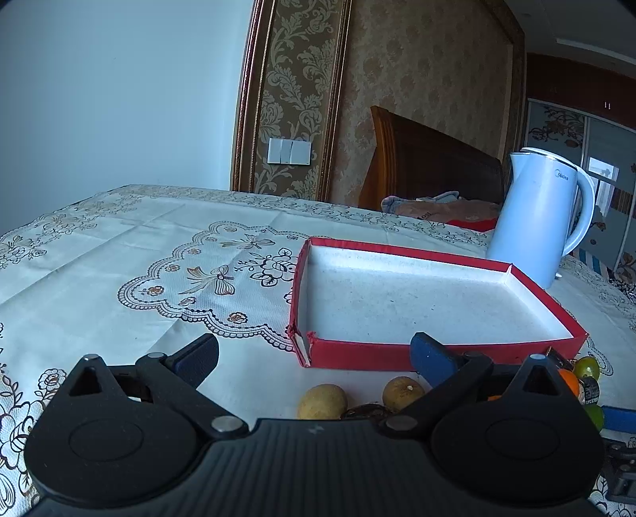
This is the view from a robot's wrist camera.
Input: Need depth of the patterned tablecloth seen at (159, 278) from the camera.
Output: It's roughly 29.5 cm from the lens.
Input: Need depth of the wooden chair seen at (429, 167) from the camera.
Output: It's roughly 145.5 cm from the lens.
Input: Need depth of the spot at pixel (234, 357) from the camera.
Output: It's roughly 21.1 cm from the lens.
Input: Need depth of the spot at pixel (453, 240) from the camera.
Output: It's roughly 59.0 cm from the lens.
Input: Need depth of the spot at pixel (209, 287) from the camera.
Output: It's roughly 29.0 cm from the lens.
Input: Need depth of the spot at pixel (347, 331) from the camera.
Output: It's roughly 25.9 cm from the lens.
